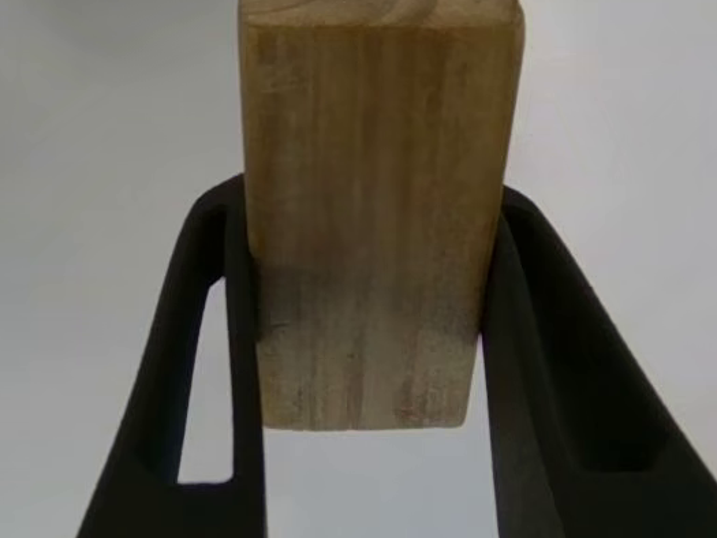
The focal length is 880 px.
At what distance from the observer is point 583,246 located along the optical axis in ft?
0.805

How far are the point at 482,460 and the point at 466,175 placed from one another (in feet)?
0.676

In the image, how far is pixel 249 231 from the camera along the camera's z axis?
10.3 cm

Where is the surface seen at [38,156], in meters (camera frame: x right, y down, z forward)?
(-0.074, -0.026, 0.198)

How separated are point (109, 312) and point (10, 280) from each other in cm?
2.6

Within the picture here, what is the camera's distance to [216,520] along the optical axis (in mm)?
73

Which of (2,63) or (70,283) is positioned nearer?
(2,63)

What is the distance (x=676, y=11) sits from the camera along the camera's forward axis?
20.9cm

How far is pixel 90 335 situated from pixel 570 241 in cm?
13.1

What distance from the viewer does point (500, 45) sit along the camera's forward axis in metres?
0.089

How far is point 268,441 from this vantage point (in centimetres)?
26.5

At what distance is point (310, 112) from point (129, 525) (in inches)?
1.76

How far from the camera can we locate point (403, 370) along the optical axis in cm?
11.5

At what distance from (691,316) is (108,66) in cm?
18.3

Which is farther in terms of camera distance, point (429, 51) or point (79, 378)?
point (79, 378)

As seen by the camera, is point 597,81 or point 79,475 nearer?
point 597,81

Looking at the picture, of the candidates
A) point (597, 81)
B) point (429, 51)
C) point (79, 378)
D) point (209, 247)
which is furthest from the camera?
point (79, 378)

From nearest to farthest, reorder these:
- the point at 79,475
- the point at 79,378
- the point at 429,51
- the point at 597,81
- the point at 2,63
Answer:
the point at 429,51, the point at 2,63, the point at 597,81, the point at 79,378, the point at 79,475

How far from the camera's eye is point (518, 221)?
0.111m

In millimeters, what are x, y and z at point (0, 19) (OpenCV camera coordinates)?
(-75, -52, 178)

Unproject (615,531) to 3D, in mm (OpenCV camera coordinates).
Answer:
(20, 21, 73)

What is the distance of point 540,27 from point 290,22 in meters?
0.131

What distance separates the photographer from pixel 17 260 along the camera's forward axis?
0.212 meters
